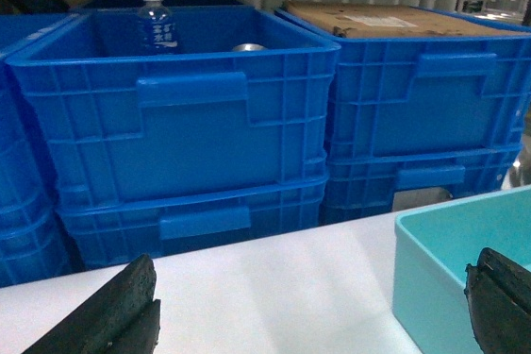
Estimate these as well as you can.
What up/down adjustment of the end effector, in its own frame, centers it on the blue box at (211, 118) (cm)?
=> down by 7.4cm
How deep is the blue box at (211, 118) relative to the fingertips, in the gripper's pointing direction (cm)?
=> 30.2cm
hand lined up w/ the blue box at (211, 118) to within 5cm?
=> no
